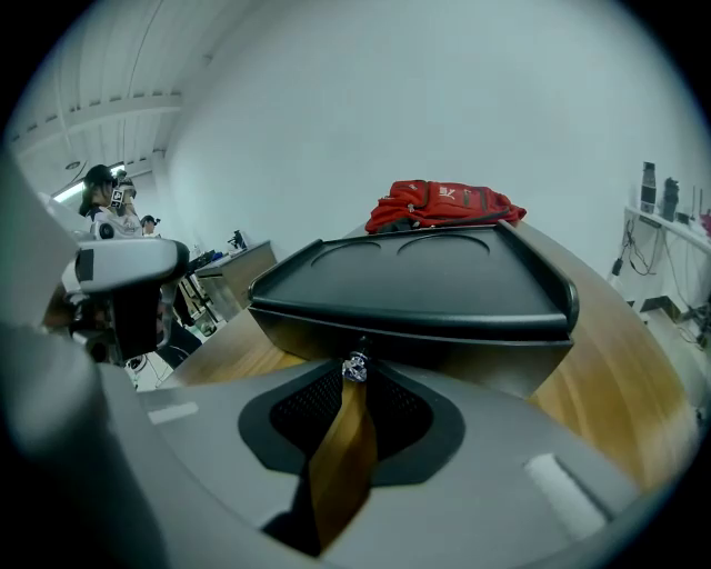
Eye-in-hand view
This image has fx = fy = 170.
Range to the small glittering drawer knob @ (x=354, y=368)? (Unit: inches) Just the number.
4.0
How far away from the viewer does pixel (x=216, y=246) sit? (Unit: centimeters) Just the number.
170.3
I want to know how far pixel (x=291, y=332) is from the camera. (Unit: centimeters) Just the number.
13.3
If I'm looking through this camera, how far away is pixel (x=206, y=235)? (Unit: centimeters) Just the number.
168.7
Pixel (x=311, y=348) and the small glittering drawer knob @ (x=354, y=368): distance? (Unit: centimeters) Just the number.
4.9
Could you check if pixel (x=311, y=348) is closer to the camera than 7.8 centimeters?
no
